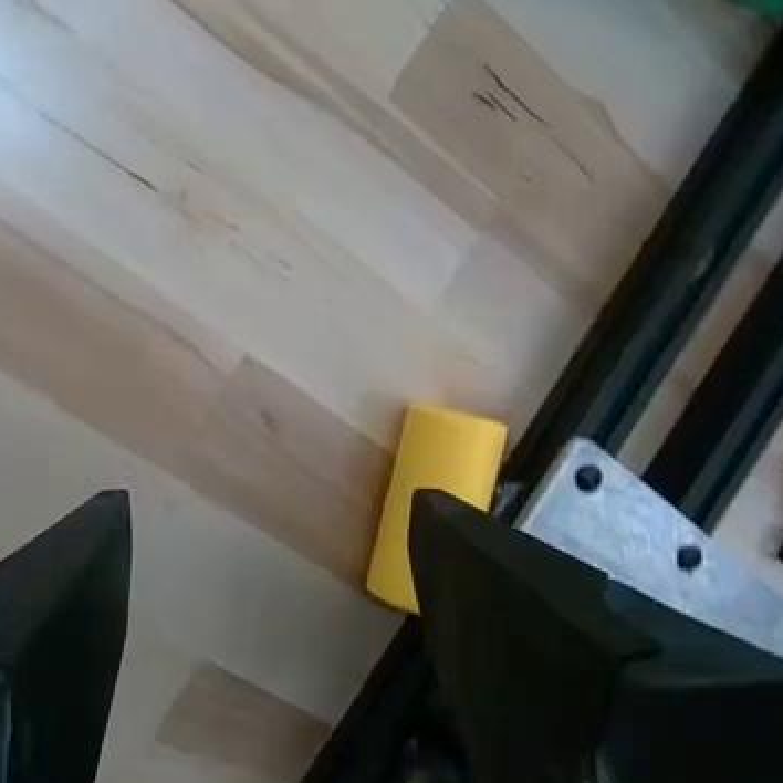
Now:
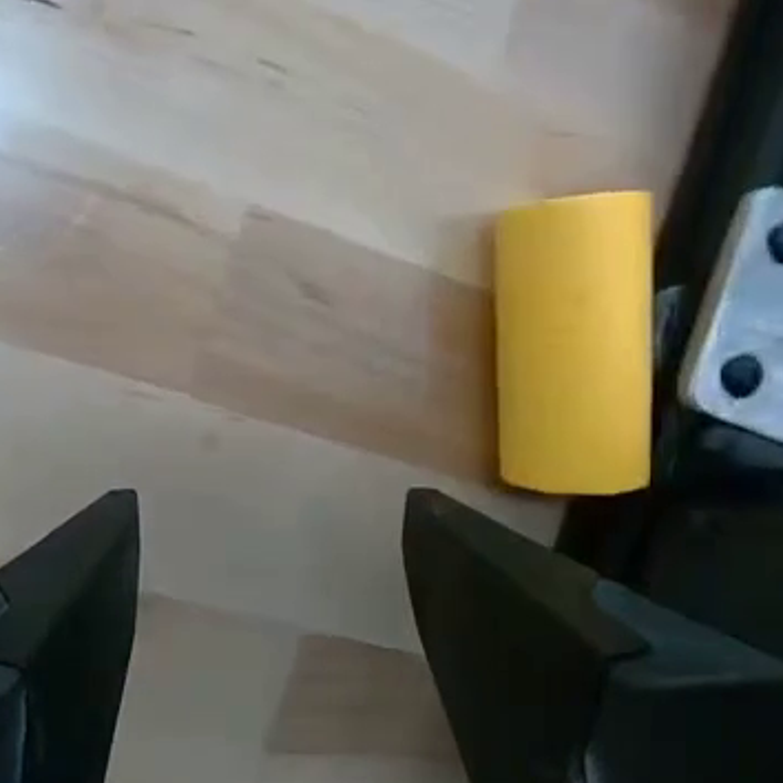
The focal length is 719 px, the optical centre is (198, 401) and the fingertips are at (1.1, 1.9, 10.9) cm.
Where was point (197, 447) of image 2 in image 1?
[161, 509]
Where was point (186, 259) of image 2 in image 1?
[194, 381]
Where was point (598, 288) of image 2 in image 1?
[459, 476]
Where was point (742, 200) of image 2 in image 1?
[569, 440]
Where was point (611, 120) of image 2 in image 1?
[504, 358]
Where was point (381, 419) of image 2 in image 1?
[298, 525]
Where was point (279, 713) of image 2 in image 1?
[168, 715]
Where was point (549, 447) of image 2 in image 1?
[401, 576]
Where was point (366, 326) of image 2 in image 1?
[303, 456]
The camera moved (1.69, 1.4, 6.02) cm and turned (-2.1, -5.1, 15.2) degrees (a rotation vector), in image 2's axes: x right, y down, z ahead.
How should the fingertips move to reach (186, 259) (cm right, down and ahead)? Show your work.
In image 1: (194, 381)
Lens distortion: small
Corrected for the turn = (194, 381) rotated by (2.1, 5.1, -15.2) degrees = (249, 348)
Parallax in y = 348 - 259 = 89 px
Pixels from centre = 348 - 401 = -53 px
Depth = (focal length · move down - pixels from centre · move ahead) / parallax = (719 · 1.4 - (-53) · 6.02) / 89 = (1006.6 - (-319.06)) / 89 = 1325.66 / 89 = 14.9 cm
Right of the camera = (x - centre x) · depth / focal length = (186 - 198) · 14.9 / 719 = -0.2 cm
Down from the camera = (y - centre y) · depth / focal length = (259 - 401) · 14.9 / 719 = -2.9 cm
Offset = (right, down, depth) - fingertips = (-0.2, -2.9, 14.9) - (1.1, 1.9, 10.9) = (-1.3, -4.8, 4.0) cm
Is that point where the fingertips would close? no
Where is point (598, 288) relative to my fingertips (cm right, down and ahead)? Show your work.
In image 1: (459, 476)
Lens distortion: small
Corrected for the turn = (459, 476) rotated by (2.1, 5.1, -15.2) degrees = (541, 370)
Parallax in y = 370 - 288 = 82 px
Pixels from centre = 370 - 401 = -31 px
Depth = (focal length · move down - pixels from centre · move ahead) / parallax = (719 · 1.4 - (-31) · 6.02) / 82 = (1006.6 - (-186.62)) / 82 = 1193.22 / 82 = 14.6 cm
Right of the camera = (x - centre x) · depth / focal length = (598 - 198) · 14.6 / 719 = 8.1 cm
Down from the camera = (y - centre y) · depth / focal length = (288 - 401) · 14.6 / 719 = -2.3 cm
Offset = (right, down, depth) - fingertips = (8.1, -2.3, 14.6) - (1.1, 1.9, 10.9) = (7.0, -4.2, 3.7) cm
Is that point where the fingertips would close? no
